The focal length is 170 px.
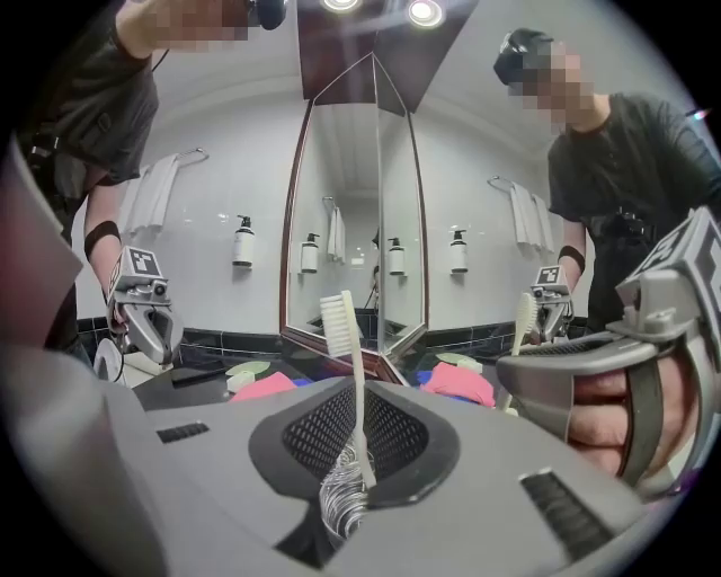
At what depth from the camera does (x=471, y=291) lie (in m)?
0.649

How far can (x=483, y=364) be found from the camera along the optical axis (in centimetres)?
47.4

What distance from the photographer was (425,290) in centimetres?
60.2

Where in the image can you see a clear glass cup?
(340, 506)

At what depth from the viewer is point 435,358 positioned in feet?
1.858

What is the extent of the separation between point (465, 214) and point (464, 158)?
36.0 centimetres

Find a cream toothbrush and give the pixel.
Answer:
[359,390]

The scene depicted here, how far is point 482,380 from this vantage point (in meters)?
0.353

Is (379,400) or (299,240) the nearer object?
(379,400)

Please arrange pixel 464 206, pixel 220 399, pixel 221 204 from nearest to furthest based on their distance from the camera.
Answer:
pixel 220 399
pixel 221 204
pixel 464 206

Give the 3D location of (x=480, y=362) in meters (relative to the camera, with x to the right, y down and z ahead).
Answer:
(0.409, 0.243, 0.495)

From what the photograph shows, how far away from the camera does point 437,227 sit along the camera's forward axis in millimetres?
616

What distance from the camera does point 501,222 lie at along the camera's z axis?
0.687m

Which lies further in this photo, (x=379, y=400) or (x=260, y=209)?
(x=260, y=209)

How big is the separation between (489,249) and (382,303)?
0.709 meters

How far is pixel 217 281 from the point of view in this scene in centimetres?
48.7

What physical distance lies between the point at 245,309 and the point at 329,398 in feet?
1.896

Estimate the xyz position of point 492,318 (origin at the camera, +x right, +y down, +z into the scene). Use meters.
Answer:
(0.613, 0.122, 0.680)

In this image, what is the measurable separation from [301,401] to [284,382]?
0.356 m
